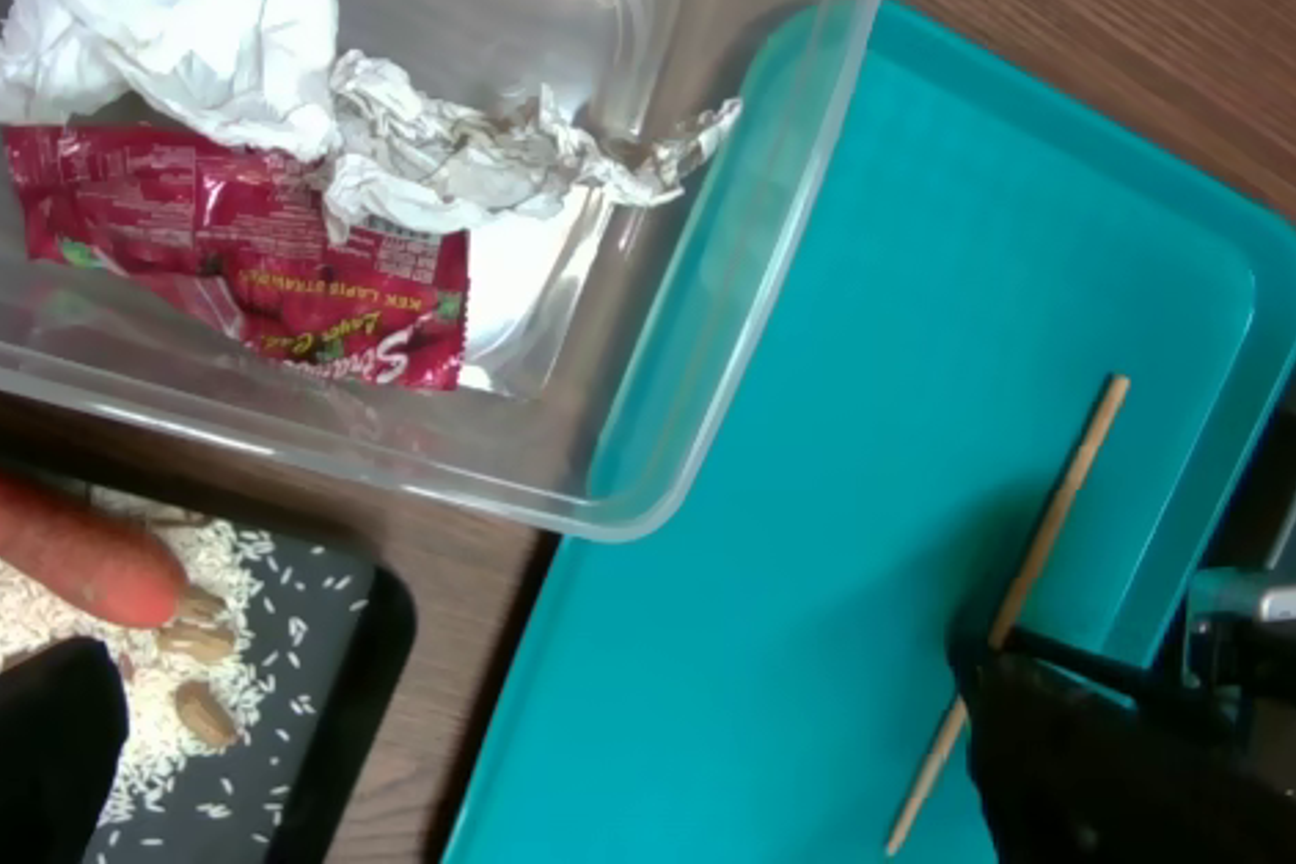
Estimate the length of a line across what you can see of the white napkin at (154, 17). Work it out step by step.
Real size ~ 8.3 cm
Endpoints: (9, 17), (337, 17)
Apparent size = 337 - 9 = 328 px
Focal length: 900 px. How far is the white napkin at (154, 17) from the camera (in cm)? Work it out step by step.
Depth = focal length * real size / apparent size = 900 * 8.3 / 328 = 22.8 cm
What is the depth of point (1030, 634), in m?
0.397
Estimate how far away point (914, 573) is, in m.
0.387
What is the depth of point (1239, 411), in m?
0.406
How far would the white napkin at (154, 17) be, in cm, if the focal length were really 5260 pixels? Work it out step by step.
Depth = focal length * real size / apparent size = 5260 * 8.3 / 328 = 133.1 cm
